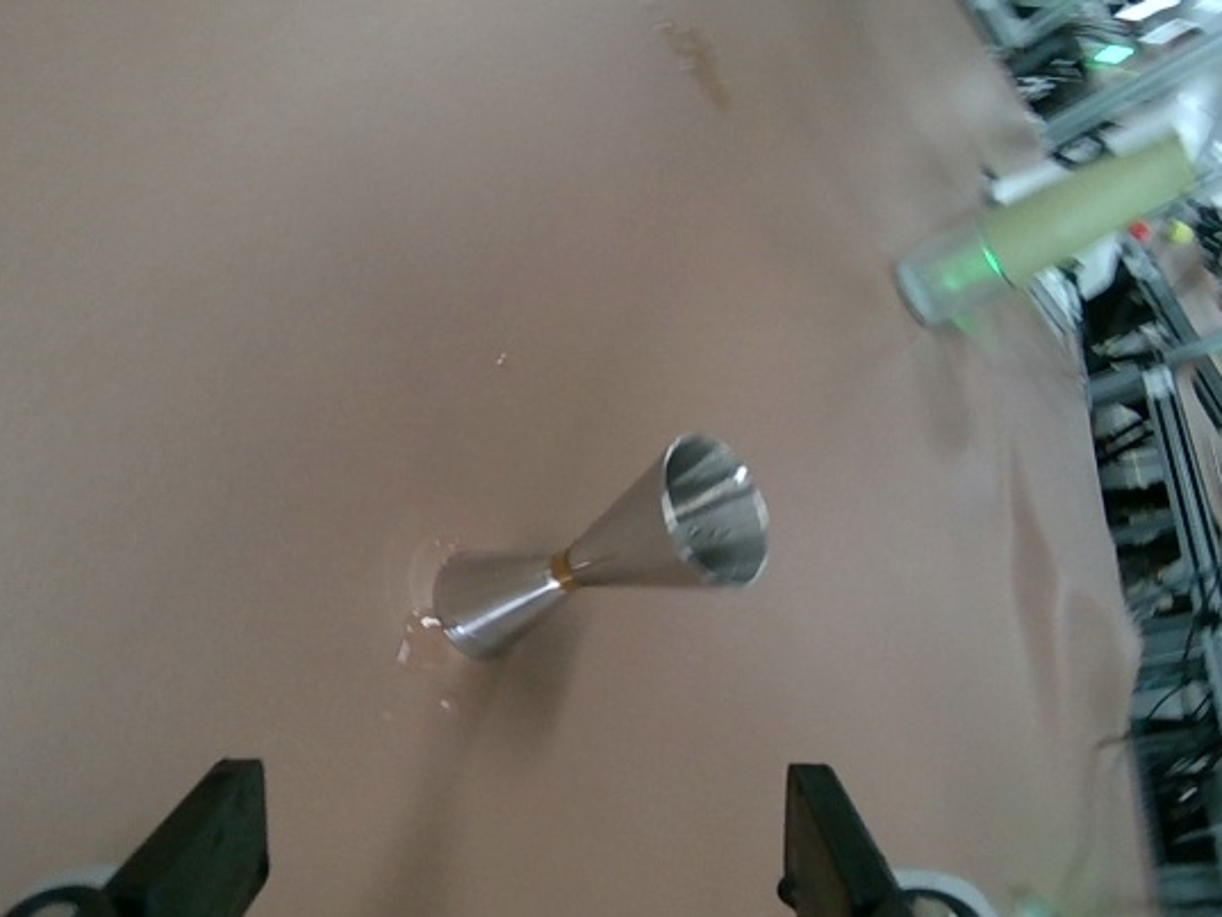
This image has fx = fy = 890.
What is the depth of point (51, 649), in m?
0.228
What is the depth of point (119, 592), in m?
0.245
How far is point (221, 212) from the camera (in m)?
0.312
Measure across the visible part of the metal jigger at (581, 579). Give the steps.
True size ≈ 12.3 cm
Edge pixels: (456, 645), (755, 489)
Size in the image = √((755 − 456)² + (645 − 489)²) = 337 px
